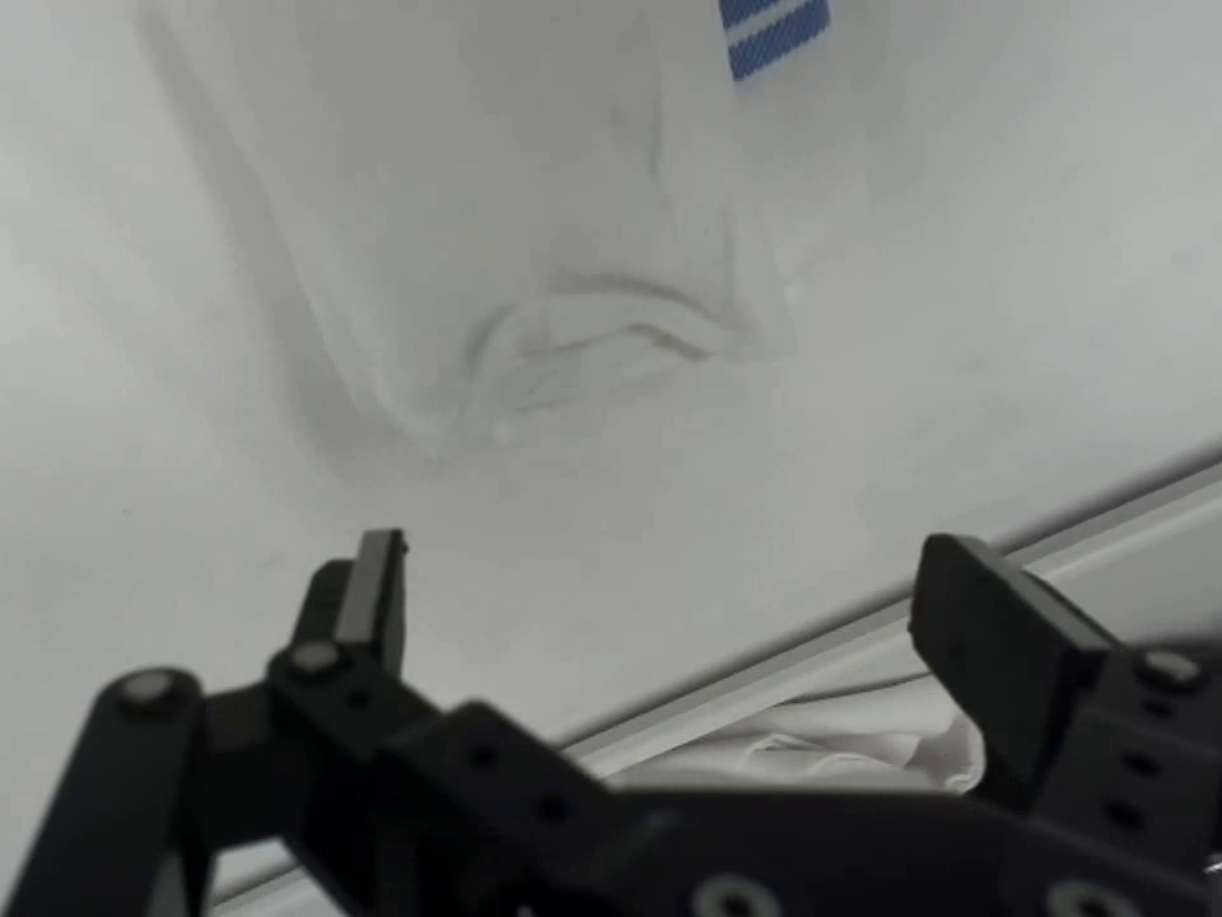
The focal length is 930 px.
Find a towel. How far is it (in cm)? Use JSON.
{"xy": [493, 144], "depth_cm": 30.1}
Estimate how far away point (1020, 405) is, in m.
0.384
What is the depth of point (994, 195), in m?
0.327
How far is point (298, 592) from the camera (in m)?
0.426
